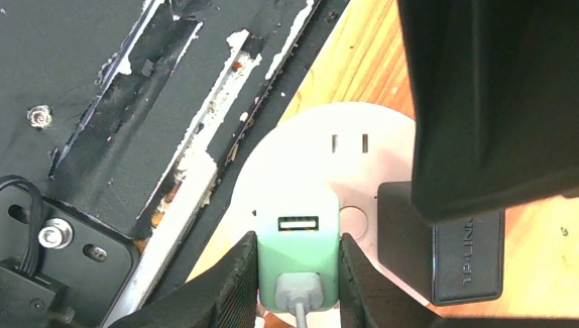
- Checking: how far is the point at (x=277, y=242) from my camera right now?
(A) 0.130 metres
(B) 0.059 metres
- A
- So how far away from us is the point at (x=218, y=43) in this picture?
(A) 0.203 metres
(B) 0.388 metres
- A
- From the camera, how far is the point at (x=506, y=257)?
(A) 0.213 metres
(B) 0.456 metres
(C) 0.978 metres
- A
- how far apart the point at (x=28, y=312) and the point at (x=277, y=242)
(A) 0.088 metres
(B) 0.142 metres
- B
